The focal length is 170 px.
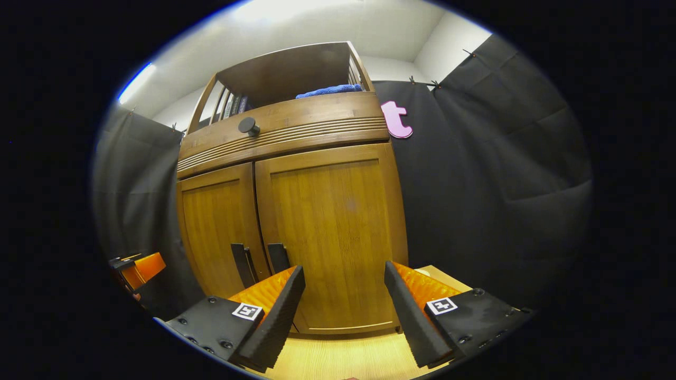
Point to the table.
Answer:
[338, 359]

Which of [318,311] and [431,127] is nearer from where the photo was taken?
[318,311]

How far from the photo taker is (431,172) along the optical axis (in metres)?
0.844

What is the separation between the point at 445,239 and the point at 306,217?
2.896 feet

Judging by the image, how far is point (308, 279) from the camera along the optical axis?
29.4cm

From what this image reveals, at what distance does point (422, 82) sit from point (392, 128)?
655mm

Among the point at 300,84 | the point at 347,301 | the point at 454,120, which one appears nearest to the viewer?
the point at 347,301

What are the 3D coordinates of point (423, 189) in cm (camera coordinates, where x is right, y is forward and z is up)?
(46.4, 84.3, 2.9)

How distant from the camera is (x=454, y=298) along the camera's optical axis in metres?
0.062

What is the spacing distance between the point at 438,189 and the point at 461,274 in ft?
2.187

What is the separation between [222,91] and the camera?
494 mm

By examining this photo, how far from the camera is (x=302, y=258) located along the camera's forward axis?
297mm

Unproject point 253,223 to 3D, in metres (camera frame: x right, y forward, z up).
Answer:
(-0.175, 0.310, -0.068)

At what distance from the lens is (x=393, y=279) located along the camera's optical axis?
0.113m

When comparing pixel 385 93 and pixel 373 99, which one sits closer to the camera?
pixel 373 99

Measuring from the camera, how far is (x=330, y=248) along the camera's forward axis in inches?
11.66

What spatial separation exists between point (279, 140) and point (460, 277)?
49.03 inches

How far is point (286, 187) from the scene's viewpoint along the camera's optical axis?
30.6cm
